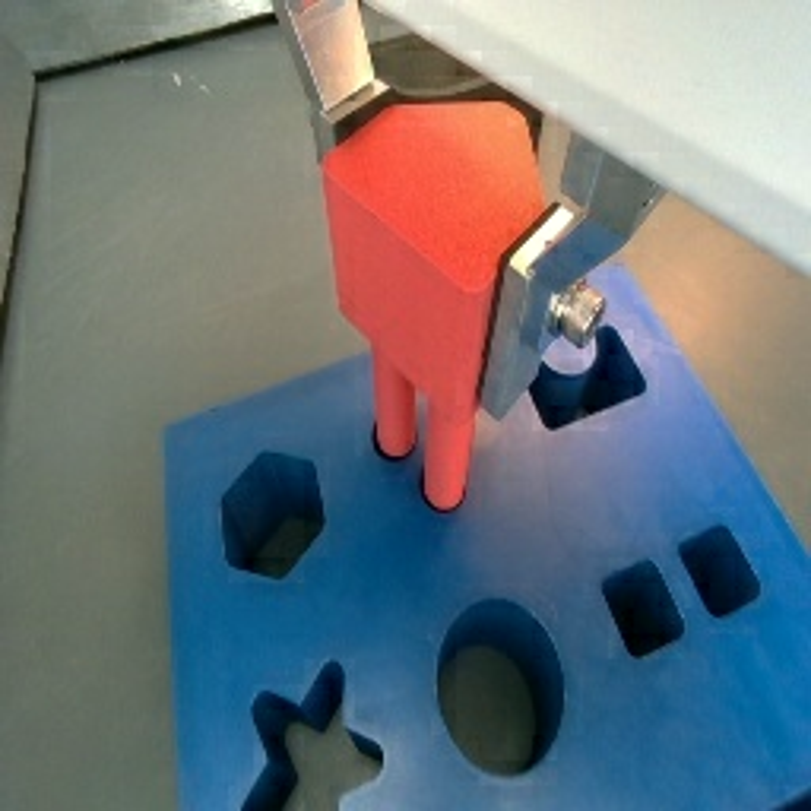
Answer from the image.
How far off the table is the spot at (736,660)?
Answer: About 4.9 cm.
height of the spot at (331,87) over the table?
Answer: About 15.5 cm.
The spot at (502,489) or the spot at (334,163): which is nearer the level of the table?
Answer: The spot at (502,489).
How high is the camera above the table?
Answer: About 22.8 cm.
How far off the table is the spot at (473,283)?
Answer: About 14.6 cm.
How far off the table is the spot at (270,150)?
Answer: About 0.0 cm.
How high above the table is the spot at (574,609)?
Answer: About 4.9 cm.
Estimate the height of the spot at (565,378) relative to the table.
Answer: About 4.7 cm.
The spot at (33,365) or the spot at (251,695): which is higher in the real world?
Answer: The spot at (251,695).
